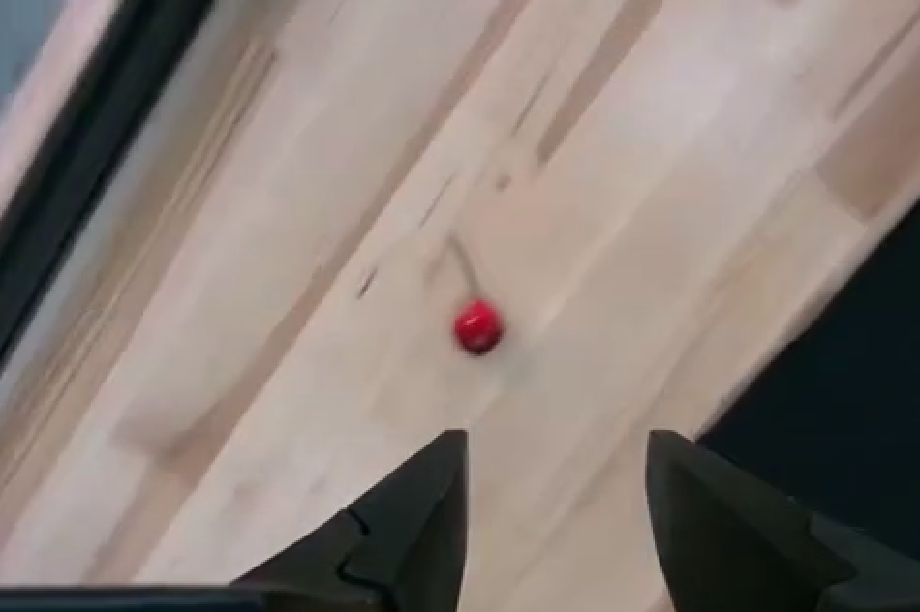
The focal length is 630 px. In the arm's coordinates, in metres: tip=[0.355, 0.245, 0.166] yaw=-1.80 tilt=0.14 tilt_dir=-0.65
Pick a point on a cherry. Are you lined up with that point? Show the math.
Cherry: at (479, 328)
Spot straight below the gripper: (514, 311)
Error right in the image ≈ -0.015 m
Error up in the image ≈ -0.005 m
Image right, in the arm's axes = (cos(yaw), sin(yaw)) = (cos(-1.80), sin(-1.80)) = (-0.227, -0.974)
Image up, in the arm's axes = (-sin(yaw), cos(yaw)) = (0.974, -0.227)
Move = error right × image right + error up × image up = -0.015 × (-0.227, -0.974) + (-0.005) × (0.974, -0.227) = (-0.001, 0.016) m
Target = tip + move = (0.355, 0.245) + (-0.001, 0.016) = (0.354, 0.261) m
Distance to move = √((-0.001)² + 0.016²) = 0.016 m
Lined up (within 0.02 m)? 0.016 < 0.02, so yes
